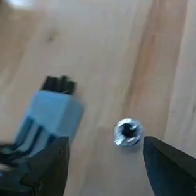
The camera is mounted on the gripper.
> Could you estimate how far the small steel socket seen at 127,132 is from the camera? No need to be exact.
Approx. 12 cm.
